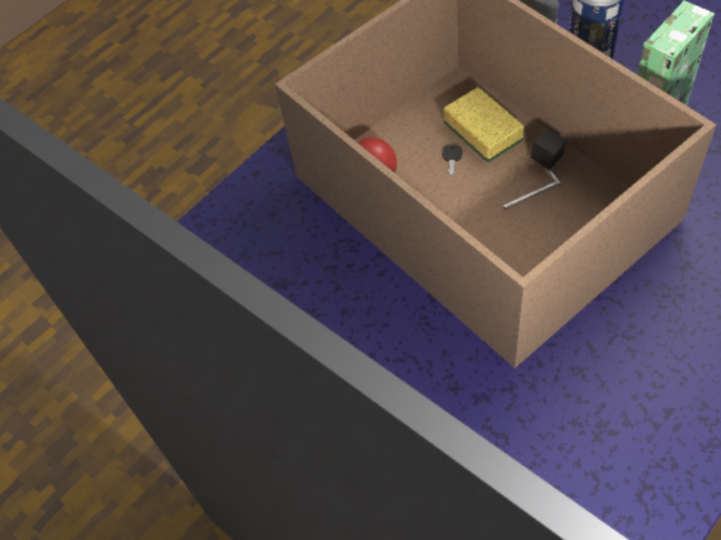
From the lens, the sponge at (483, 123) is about 1.194m away.
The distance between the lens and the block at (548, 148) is 1.150m.
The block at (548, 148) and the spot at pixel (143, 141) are 1.465m apart.
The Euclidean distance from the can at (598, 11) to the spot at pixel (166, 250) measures 0.803m.
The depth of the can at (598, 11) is 1.182m.
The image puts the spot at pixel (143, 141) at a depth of 2.364m.
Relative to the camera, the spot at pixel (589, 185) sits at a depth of 1.159m.
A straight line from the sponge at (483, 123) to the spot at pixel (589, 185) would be 0.160m long.
